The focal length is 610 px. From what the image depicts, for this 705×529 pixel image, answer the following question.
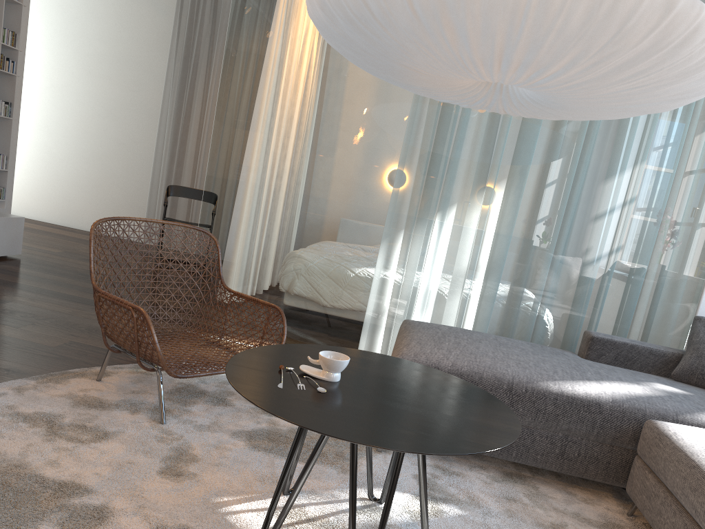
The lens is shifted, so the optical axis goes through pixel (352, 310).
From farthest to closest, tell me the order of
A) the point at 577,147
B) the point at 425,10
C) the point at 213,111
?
the point at 213,111
the point at 577,147
the point at 425,10

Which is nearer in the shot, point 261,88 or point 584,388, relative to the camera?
point 584,388

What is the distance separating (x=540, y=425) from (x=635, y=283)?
141 cm

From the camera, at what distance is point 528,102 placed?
2.28m

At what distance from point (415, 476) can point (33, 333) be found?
2123 mm

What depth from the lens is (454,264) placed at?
3465 millimetres

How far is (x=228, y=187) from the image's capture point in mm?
3567

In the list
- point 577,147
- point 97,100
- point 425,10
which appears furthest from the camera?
point 97,100

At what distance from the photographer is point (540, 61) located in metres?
1.74

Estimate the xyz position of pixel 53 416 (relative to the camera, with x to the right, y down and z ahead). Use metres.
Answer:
(-1.10, 0.39, 2.23)

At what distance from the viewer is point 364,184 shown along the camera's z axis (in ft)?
11.4

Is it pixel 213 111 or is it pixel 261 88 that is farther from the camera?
pixel 213 111

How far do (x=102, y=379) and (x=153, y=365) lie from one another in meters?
0.43

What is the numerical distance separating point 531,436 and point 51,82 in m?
6.94

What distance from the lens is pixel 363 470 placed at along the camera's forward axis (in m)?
2.28

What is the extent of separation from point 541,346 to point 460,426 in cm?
169

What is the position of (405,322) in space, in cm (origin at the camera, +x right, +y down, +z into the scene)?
(28, 6, 327)

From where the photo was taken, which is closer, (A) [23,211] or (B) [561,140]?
(B) [561,140]

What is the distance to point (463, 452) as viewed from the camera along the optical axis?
55.3 inches

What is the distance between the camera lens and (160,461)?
6.73 feet

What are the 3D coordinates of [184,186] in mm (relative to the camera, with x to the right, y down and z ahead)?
(-1822, -1347, 6619)

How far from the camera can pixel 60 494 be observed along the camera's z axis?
1.75 metres

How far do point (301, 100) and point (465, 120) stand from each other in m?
0.92
